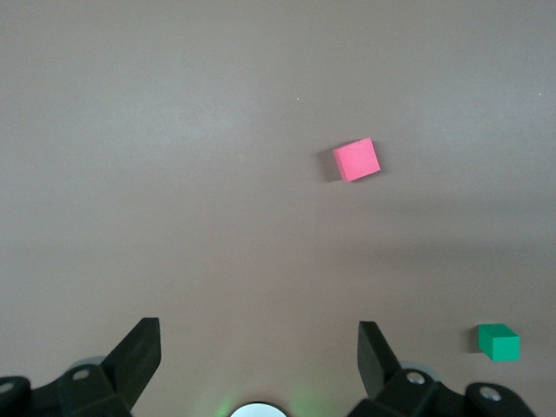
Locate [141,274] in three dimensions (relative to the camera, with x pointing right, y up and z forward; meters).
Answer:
(-0.286, -0.129, 0.688)

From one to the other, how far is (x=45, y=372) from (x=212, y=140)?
63.2 centimetres

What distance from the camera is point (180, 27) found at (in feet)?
1.986

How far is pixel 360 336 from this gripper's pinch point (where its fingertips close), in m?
0.049

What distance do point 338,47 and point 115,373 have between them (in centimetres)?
62.0

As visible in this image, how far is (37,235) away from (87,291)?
150mm

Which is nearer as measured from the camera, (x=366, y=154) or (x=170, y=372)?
(x=366, y=154)

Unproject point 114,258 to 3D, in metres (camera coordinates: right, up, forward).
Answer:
(-0.340, -0.095, 0.685)

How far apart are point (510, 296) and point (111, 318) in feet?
2.684

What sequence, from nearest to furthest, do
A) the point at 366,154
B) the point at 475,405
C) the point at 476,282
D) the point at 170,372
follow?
the point at 475,405, the point at 366,154, the point at 476,282, the point at 170,372

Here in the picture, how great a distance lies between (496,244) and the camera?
64.8cm

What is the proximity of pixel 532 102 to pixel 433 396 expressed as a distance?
69.6 centimetres

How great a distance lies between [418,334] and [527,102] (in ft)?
1.586

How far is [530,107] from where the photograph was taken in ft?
1.980

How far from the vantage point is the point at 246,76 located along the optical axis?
61.5cm

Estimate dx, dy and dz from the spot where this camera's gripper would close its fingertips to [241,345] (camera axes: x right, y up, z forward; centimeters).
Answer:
(-7.1, -21.8, 54.1)

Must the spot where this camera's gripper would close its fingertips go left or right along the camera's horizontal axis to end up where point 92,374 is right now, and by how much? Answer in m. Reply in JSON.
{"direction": "left", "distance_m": 0.048}

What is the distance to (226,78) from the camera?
617mm

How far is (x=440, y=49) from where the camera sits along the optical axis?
1.946 ft

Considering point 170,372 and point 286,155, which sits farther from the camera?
point 170,372

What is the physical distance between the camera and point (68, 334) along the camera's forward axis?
718mm

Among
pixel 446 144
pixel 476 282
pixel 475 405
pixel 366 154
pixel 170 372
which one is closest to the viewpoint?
pixel 475 405

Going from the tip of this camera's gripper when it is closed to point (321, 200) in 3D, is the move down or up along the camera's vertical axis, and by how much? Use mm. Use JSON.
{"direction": "up", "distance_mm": 85}

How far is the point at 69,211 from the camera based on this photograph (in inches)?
26.45

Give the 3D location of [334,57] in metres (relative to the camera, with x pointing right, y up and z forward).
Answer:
(0.098, 0.278, 0.603)

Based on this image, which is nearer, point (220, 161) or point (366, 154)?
point (366, 154)

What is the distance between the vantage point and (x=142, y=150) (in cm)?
64.5
